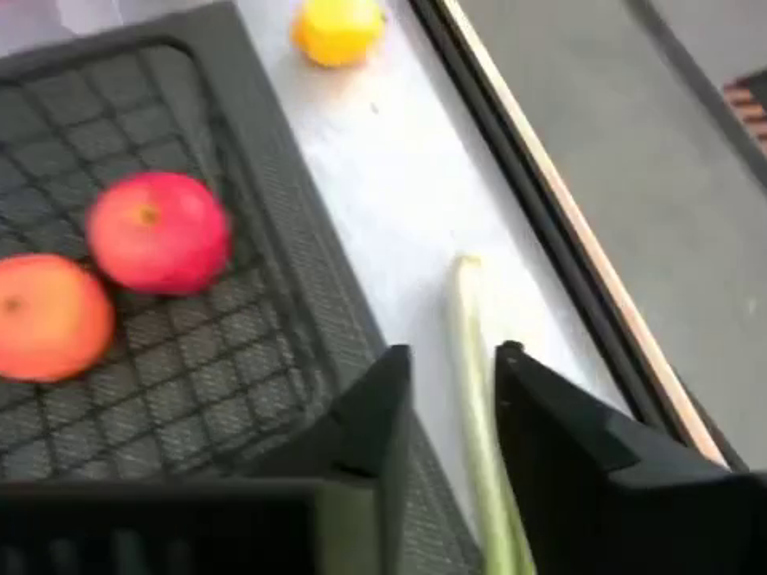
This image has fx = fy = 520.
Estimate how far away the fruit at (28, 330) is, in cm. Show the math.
True span ~ 6.9 cm
Edge pixels: (11, 377), (57, 256)
Apparent span = sqrt((57 - 11)**2 + (377 - 256)**2) = 129 px
Distance = focal length * true span / apparent span = 520 * 6.9 / 129 = 27.8 cm
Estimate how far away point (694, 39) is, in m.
1.602
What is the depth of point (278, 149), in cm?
38.7
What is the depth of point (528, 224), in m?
0.380
